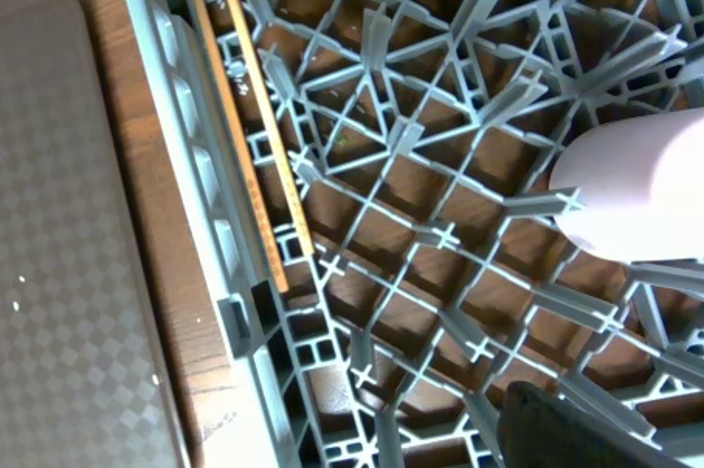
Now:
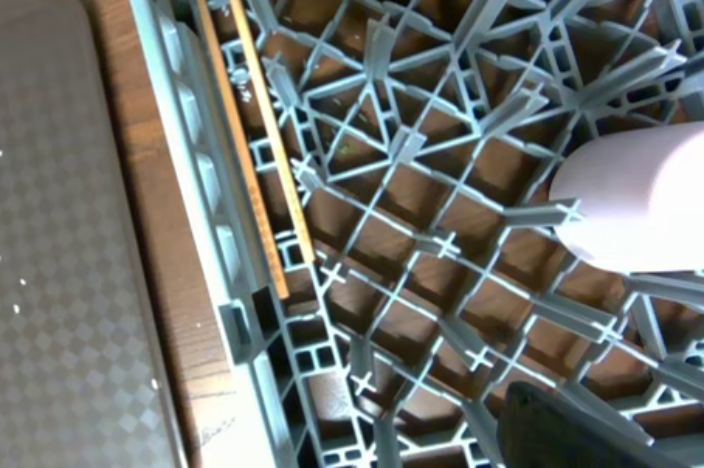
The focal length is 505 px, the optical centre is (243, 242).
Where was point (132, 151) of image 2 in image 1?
[129, 146]
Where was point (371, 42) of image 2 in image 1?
[368, 32]
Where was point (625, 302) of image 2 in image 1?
[627, 292]
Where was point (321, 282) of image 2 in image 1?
[321, 275]
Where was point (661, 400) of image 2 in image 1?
[663, 389]
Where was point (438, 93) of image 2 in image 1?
[436, 83]
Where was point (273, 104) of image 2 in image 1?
[270, 97]
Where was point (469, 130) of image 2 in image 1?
[467, 121]
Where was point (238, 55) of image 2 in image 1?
[234, 47]
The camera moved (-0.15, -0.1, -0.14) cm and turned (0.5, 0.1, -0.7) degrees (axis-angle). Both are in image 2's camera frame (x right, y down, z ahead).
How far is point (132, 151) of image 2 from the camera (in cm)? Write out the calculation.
In image 1: (129, 146)
Lens distortion: small
Corrected for the turn = (129, 146) rotated by (-0.5, -0.1, 0.7) degrees = (129, 149)
Disparity in x = 129 - 132 = -3 px, too small to triangulate
Depth by eye ≈ 35.8 cm
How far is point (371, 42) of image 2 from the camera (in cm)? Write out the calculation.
In image 1: (368, 32)
Lens distortion: small
Corrected for the turn = (368, 32) rotated by (-0.5, -0.1, 0.7) degrees = (369, 39)
Disparity in y = 39 - 42 = -3 px, too small to triangulate
Depth by eye ≈ 25.4 cm
